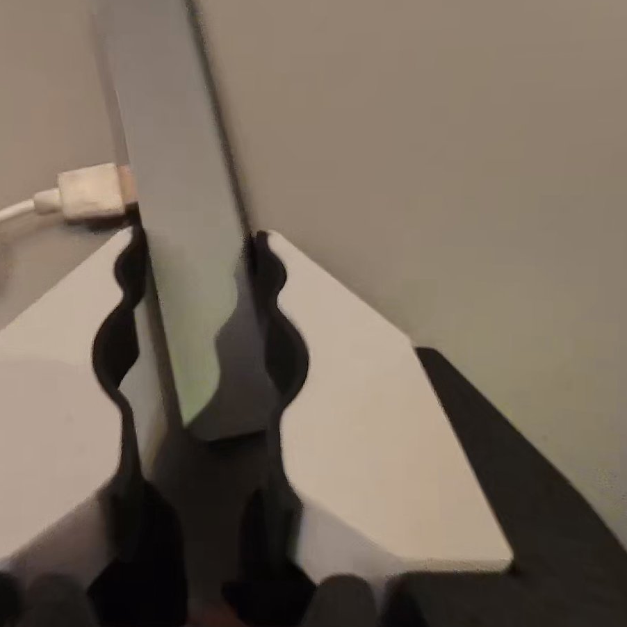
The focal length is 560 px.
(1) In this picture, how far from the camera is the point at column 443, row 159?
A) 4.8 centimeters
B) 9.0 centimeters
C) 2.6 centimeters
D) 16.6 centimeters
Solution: D)
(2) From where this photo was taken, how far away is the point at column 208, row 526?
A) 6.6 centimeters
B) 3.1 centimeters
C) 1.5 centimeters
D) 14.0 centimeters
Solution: D)
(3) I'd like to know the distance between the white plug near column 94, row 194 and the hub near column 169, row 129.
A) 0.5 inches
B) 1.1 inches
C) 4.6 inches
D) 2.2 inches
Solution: B)
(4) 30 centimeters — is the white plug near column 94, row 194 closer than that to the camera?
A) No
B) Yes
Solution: B)
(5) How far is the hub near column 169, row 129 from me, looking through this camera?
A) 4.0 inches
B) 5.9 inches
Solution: B)
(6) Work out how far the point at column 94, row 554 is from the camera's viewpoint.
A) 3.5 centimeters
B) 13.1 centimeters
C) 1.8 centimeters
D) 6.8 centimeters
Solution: D)
